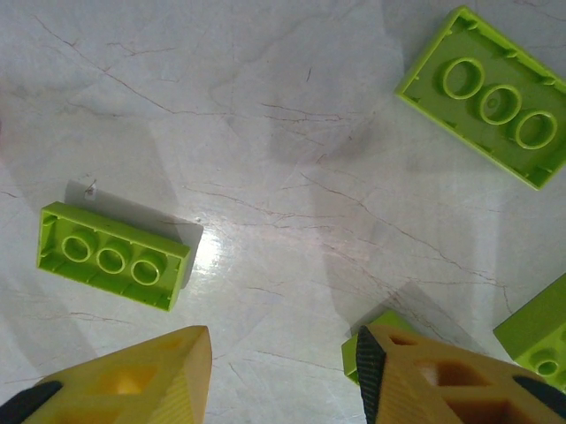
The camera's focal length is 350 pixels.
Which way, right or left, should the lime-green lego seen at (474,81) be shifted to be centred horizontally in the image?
Left.
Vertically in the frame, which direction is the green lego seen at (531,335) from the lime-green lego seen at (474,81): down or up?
Down.
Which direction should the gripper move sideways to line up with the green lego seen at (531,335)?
Right.
